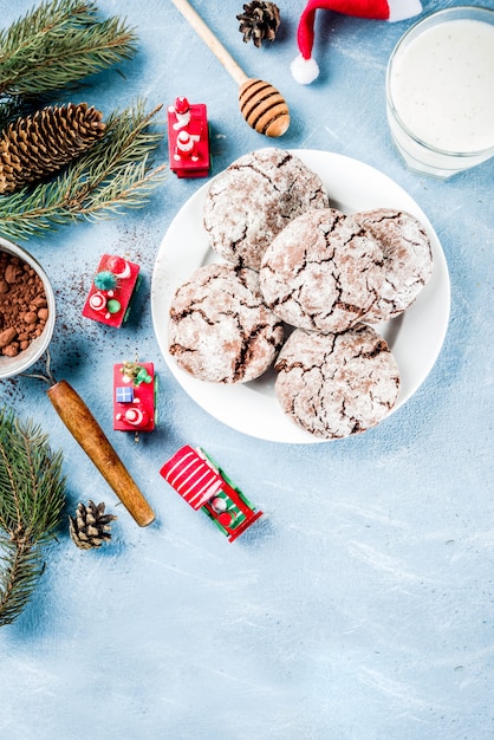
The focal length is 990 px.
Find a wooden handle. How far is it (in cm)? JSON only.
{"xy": [99, 449], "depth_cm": 69.3}
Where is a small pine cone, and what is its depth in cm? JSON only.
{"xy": [90, 525], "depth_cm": 69.1}
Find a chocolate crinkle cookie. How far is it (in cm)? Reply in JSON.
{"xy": [258, 202], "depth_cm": 62.9}
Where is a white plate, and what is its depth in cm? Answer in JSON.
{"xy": [397, 332], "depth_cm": 67.0}
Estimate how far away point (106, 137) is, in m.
0.692
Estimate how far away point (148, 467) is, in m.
0.716
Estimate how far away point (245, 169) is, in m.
0.636
